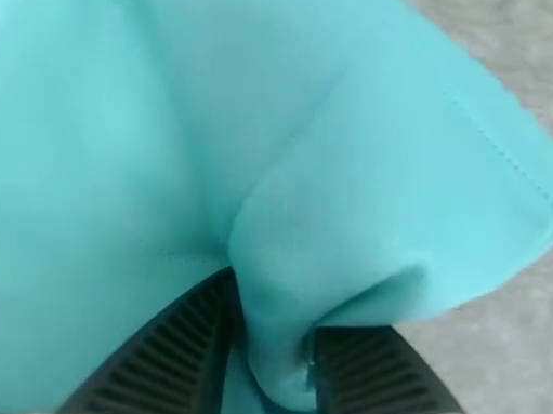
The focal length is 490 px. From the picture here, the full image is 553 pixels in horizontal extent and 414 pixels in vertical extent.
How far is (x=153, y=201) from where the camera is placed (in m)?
0.14

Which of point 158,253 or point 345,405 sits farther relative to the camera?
point 158,253

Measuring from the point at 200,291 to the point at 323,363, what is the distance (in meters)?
0.04

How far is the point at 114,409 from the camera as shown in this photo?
0.08 m

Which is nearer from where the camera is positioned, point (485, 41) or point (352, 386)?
point (352, 386)

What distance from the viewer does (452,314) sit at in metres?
0.20

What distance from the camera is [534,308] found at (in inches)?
9.00

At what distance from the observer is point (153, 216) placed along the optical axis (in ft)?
0.45

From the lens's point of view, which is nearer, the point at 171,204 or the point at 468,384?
the point at 171,204

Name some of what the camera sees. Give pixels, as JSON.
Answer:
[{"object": "teal shirt", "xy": [165, 122]}]

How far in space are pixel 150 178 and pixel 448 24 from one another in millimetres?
150

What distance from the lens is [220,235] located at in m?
0.14

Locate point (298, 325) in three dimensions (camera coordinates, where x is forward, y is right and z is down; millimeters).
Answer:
(117, 5, 28)

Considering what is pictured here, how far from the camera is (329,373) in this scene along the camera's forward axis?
93 millimetres

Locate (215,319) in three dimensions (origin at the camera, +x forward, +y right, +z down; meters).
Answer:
(0.110, -0.013, 0.025)

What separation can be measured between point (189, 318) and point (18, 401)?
1.94 inches

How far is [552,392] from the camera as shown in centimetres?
23.3

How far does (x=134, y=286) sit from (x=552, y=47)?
0.23 meters
